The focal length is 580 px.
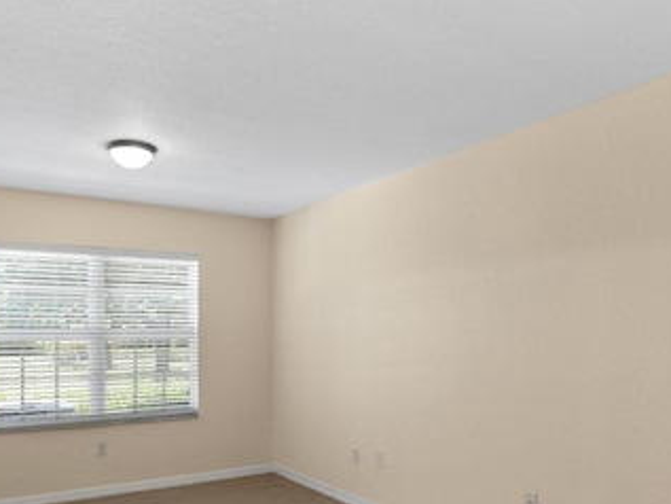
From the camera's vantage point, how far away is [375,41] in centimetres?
248

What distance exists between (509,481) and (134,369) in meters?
3.28

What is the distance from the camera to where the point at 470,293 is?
3688 mm

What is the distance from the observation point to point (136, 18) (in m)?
2.24

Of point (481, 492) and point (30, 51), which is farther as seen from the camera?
point (481, 492)

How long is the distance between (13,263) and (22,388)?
3.26 ft

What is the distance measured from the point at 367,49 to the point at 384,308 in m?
2.21

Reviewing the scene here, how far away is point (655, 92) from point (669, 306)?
1.00 meters

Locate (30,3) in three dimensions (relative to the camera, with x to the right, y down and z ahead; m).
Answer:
(-1.06, -0.84, 2.12)

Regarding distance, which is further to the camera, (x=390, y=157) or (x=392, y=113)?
(x=390, y=157)

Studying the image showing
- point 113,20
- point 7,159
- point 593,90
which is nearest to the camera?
point 113,20

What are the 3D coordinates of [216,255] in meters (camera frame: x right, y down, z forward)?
(-1.13, 0.06, 5.49)

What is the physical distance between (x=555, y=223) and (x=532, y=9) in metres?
1.30

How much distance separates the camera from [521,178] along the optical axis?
3.48m

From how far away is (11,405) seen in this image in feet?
14.3

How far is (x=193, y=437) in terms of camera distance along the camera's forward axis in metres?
5.09

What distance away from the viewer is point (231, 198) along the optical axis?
498cm

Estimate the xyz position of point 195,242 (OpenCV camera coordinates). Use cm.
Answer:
(-130, -6, 537)

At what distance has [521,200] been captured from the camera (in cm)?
345

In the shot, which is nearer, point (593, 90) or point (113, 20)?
point (113, 20)

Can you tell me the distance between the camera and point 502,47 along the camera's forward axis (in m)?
2.56

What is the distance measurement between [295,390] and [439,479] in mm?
1911

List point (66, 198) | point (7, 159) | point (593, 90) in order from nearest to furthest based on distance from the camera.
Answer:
point (593, 90) < point (7, 159) < point (66, 198)
